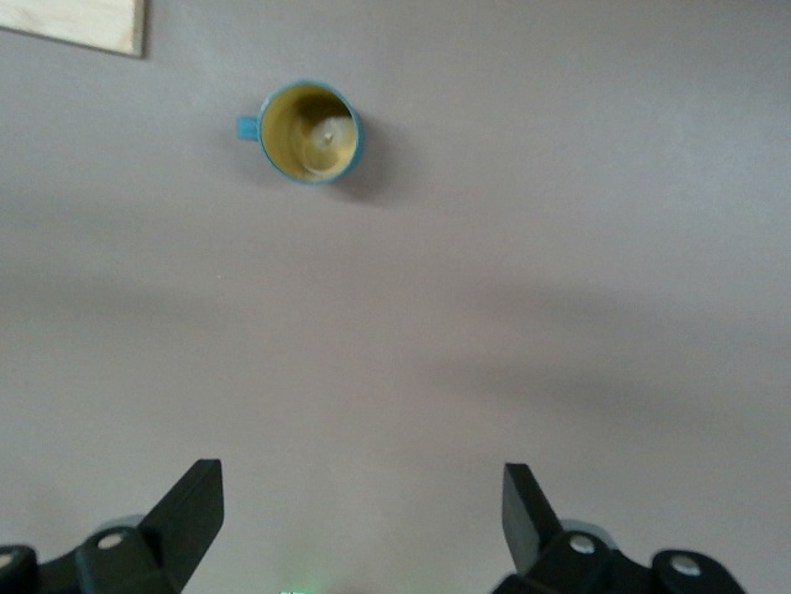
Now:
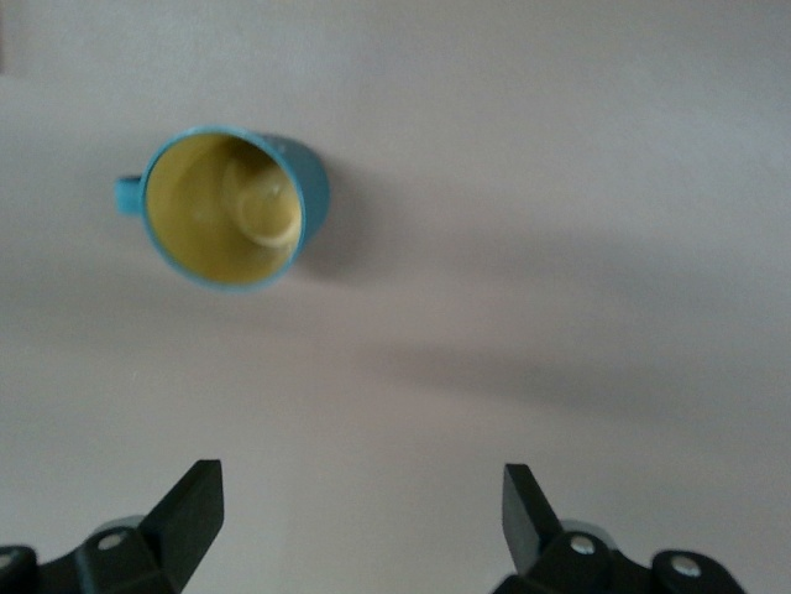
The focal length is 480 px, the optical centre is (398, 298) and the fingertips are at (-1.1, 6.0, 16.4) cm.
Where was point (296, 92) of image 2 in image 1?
[343, 70]
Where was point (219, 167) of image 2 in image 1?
[292, 119]
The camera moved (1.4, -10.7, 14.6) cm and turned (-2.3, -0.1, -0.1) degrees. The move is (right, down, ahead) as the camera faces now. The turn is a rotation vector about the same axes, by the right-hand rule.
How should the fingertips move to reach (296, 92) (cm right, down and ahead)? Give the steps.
In image 1: (343, 70)
Lens distortion: small
With the camera's turn undone = (343, 70) rotated by (2.3, 0.1, 0.1) degrees = (343, 46)
Parallax in x = 343 - 296 = 47 px
Pixels from centre = 343 - 398 = -55 px
Depth = (focal length * move right - pixels from centre * move ahead) / parallax = (480 * 1.4 - (-55) * 14.6) / 47 = (672 - (-803)) / 47 = 1475 / 47 = 31.4 cm
Right of the camera ≈ -6.8 cm
Down from the camera ≈ -13.7 cm
From the fingertips = (right, down, depth) - fingertips = (-6.8, -13.7, 31.4) - (-1.1, 6.0, 16.4) = (-5.7, -19.7, 15.0) cm
Would the fingertips close on that exact spot? no
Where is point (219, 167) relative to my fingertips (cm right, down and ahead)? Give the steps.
In image 1: (292, 119)
Lens distortion: small
With the camera's turn undone = (292, 119) rotated by (2.3, 0.1, 0.1) degrees = (292, 97)
Parallax in x = 292 - 219 = 73 px
Pixels from centre = 292 - 398 = -106 px
Depth = (focal length * move right - pixels from centre * move ahead) / parallax = (480 * 1.4 - (-106) * 14.6) / 73 = (672 - (-1547.6)) / 73 = 2219.6 / 73 = 30.4 cm
Right of the camera = (x - centre x) * depth / focal length = (219 - 398) * 30.4 / 480 = -11.3 cm
Down from the camera = (y - centre y) * depth / focal length = (167 - 298) * 30.4 / 480 = -8.3 cm
From the fingertips = (right, down, depth) - fingertips = (-11.3, -8.3, 30.4) - (-1.1, 6.0, 16.4) = (-10.2, -14.3, 14.0) cm
Would the fingertips close on that exact spot? no
